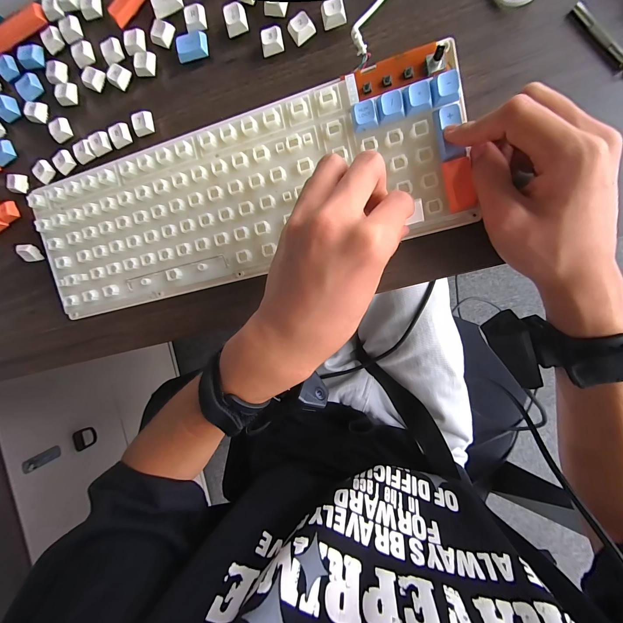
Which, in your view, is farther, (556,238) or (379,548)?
(379,548)

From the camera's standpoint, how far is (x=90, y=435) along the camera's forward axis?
0.700m

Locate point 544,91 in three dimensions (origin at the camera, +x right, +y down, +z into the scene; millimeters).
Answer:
(137, -130, 163)

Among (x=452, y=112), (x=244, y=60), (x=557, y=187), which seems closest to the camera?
(x=557, y=187)

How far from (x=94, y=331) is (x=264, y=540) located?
26.6 centimetres

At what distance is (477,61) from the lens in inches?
8.50

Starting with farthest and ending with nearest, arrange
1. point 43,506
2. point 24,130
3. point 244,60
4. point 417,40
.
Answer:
point 43,506, point 24,130, point 244,60, point 417,40

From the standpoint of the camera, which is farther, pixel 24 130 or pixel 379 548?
pixel 24 130

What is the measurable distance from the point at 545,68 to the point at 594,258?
15.2 centimetres

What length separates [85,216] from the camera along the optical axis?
0.259 metres

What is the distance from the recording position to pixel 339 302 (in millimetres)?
151

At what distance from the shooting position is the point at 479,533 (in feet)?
0.811

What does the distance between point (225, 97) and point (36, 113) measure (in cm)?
19.6

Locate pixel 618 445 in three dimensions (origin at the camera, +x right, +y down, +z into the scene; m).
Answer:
(0.230, 0.101, 0.208)

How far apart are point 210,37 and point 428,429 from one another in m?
0.457

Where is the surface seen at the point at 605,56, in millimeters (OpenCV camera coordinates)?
(212, -184, 200)

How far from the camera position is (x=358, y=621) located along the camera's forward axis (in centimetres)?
18.3

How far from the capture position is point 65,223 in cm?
26.3

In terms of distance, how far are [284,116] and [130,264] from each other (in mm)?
189

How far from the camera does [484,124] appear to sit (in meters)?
0.169

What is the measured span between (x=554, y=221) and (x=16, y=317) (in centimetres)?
49.9

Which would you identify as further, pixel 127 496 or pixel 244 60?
pixel 244 60

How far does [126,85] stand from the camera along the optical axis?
0.861ft
